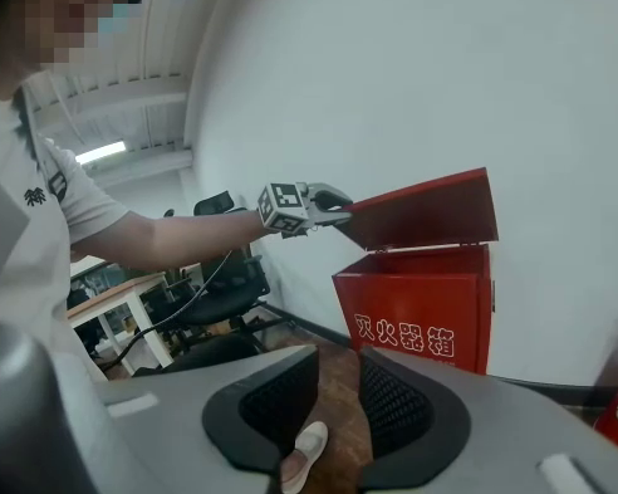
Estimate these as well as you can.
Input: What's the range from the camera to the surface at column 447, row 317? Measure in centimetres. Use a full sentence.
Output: The surface at column 447, row 317 sits 29.9 cm from the camera.
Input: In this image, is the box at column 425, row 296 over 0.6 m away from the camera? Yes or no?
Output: No
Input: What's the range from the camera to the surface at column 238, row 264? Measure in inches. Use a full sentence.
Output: The camera is separated from the surface at column 238, row 264 by 59.6 in.
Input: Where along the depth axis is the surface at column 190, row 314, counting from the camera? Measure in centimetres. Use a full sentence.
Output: The z-distance from the camera to the surface at column 190, row 314 is 123.1 cm.
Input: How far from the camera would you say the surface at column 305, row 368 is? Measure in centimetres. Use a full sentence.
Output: The distance between the lens and the surface at column 305, row 368 is 9.1 cm.
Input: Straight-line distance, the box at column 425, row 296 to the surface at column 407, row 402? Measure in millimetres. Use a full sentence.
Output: Measured point to point, the box at column 425, row 296 and the surface at column 407, row 402 are 340 mm apart.
